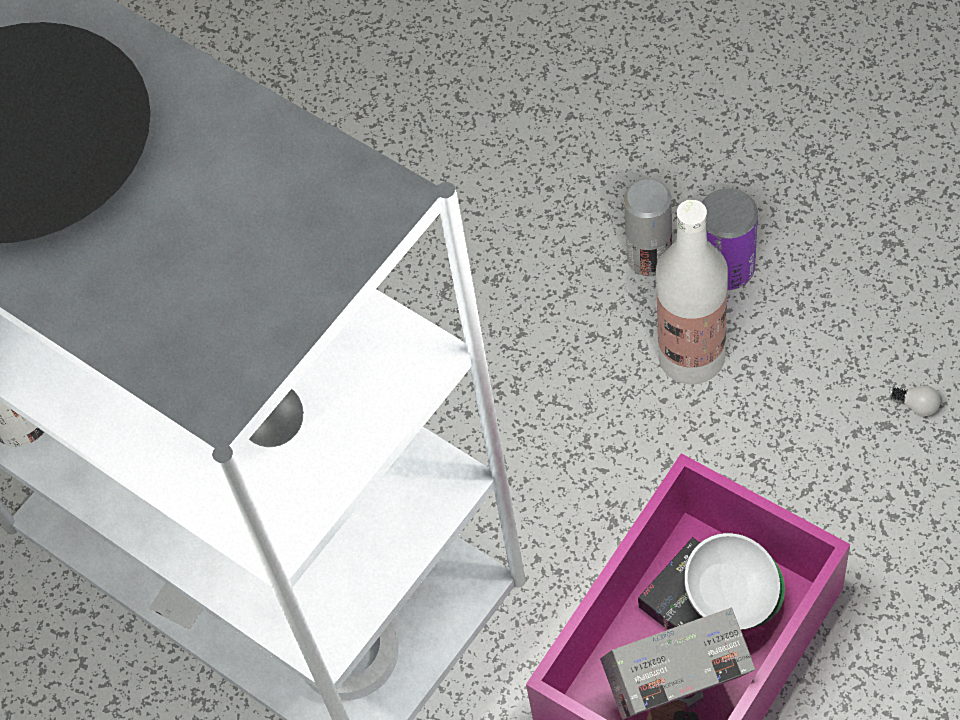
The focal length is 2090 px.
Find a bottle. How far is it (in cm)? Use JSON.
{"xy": [691, 301], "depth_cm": 220.5}
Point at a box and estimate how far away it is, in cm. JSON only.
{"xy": [677, 663], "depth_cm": 204.2}
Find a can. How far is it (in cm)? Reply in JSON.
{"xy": [647, 224], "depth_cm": 233.7}
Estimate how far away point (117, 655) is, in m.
2.27
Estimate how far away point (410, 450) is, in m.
2.06
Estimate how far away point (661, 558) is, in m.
2.27
